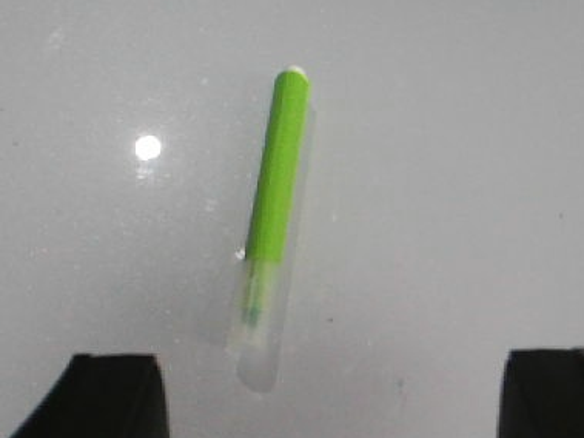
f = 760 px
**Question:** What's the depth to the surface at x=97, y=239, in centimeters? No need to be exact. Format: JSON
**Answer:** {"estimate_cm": 33}

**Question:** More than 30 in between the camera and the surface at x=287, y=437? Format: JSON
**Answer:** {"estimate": false}

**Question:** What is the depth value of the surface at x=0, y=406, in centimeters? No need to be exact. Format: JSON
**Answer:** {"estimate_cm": 30}

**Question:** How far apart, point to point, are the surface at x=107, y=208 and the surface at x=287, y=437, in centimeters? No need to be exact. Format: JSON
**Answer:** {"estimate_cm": 13}

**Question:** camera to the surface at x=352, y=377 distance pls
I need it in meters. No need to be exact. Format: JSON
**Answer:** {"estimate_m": 0.30}

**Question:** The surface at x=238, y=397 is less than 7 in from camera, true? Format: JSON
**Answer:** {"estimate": false}

